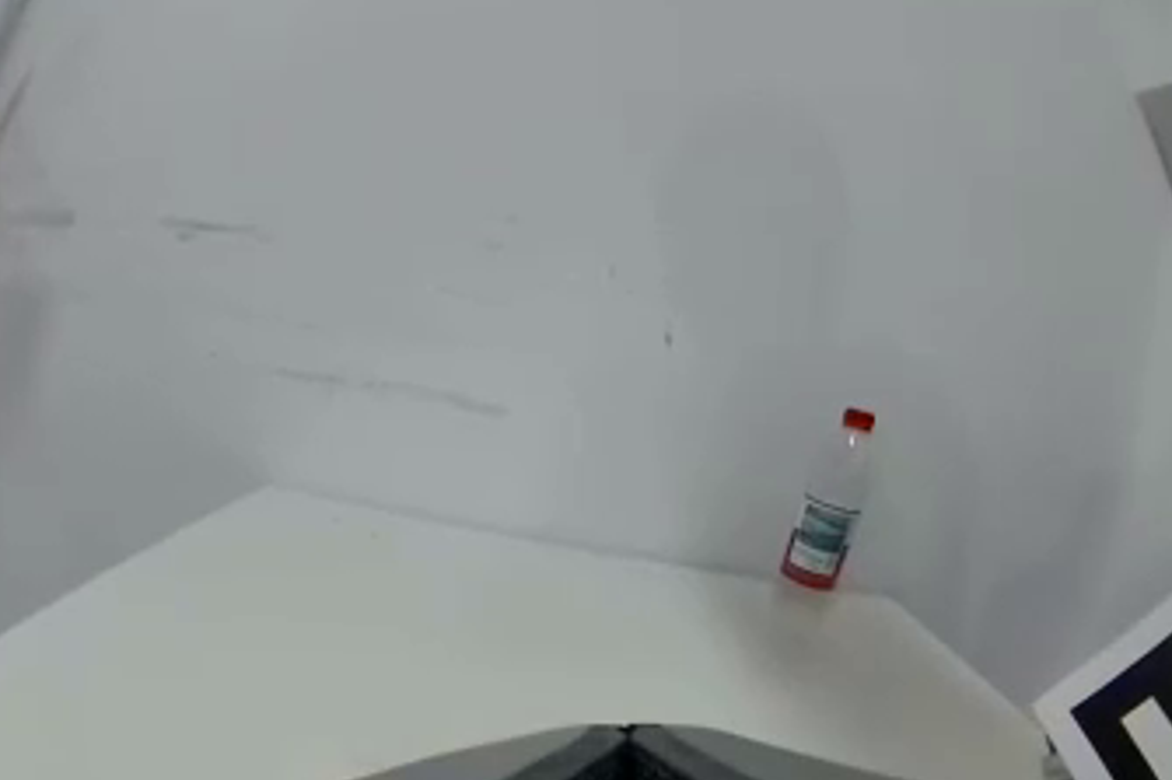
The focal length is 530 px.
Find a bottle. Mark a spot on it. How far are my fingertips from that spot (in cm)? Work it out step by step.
Where the fingertips would meet: at (664, 692), depth ≈ 11.0 cm
Bottle: at (820, 540), depth ≈ 53.8 cm
Ahead = object depth − fingertip depth = 53.8 − 11.0 = 42.8 cm
Right of the fingertips ≈ 19.7 cm
Down from the fingertips ≈ 4.2 cm
Distance = √(ahead² + right² + down²) = √(42.8² + 19.7² + 4.2²) = 47.3 cm
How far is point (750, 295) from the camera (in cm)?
59.7
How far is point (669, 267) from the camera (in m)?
0.58
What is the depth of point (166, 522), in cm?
57.4
